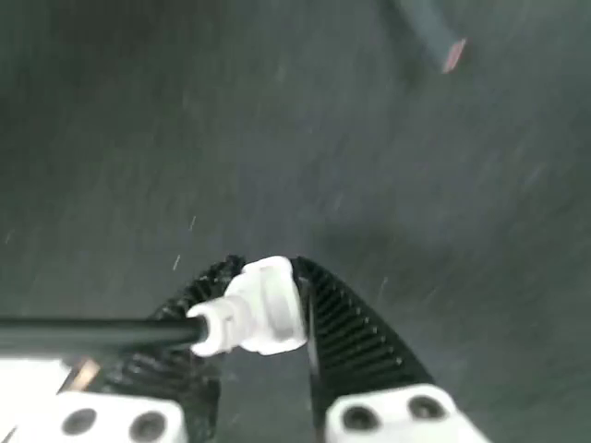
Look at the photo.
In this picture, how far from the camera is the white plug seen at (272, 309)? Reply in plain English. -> Measured from the camera, the white plug seen at (272, 309) is 11.7 cm away.
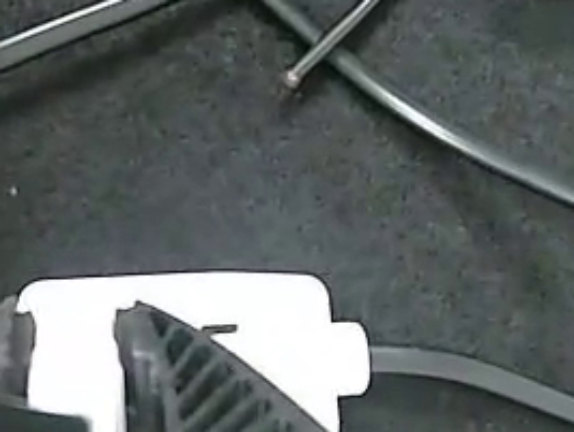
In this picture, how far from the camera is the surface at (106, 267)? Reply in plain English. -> Measured from the camera, the surface at (106, 267) is 16.5 cm away.
